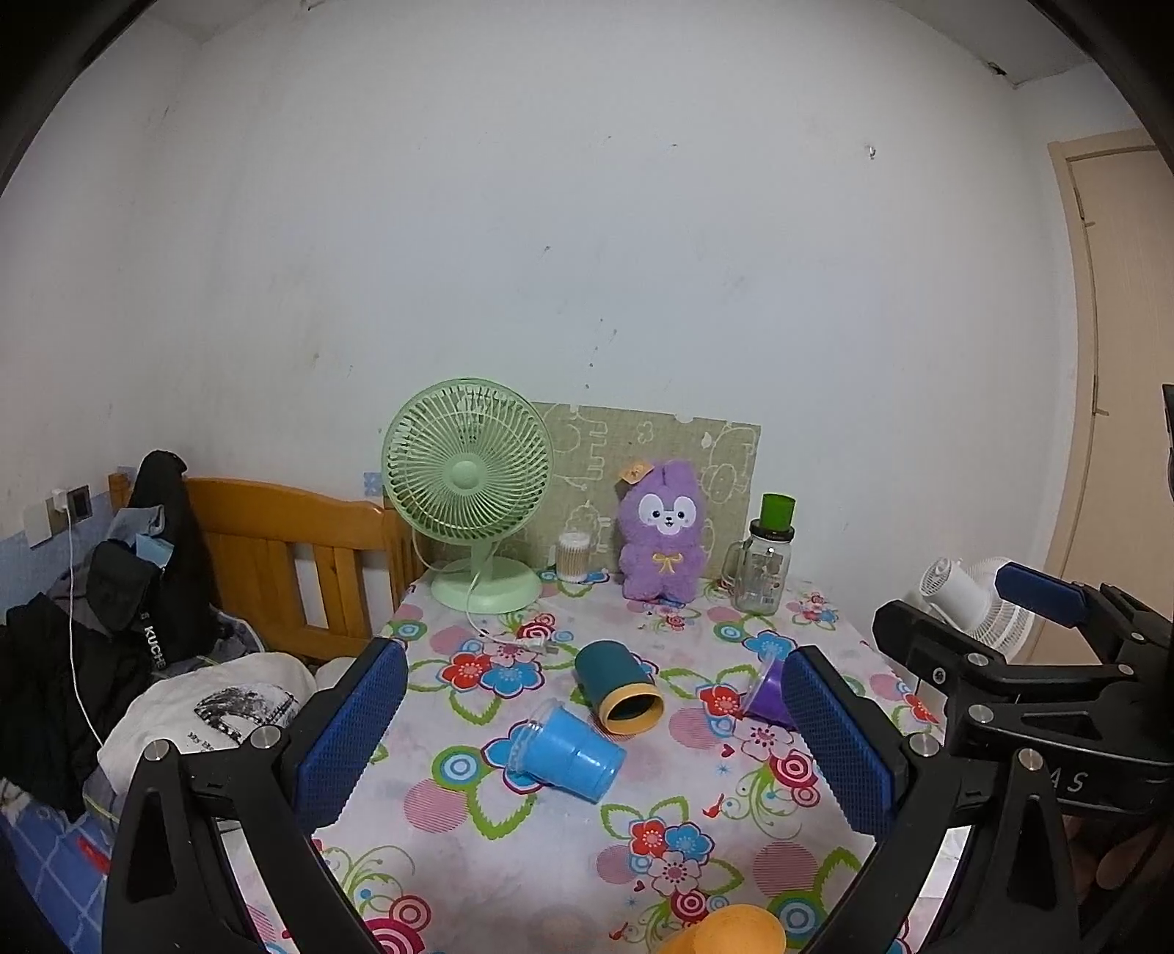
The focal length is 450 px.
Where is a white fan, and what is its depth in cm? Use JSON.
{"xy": [960, 594], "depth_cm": 65.7}
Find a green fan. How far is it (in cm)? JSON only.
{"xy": [467, 448], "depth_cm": 52.6}
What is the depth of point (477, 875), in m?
0.248
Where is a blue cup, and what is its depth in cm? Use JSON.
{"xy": [556, 746], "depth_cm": 33.1}
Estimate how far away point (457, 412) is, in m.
0.518
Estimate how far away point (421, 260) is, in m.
0.645
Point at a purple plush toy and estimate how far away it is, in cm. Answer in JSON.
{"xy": [662, 511], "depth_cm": 70.3}
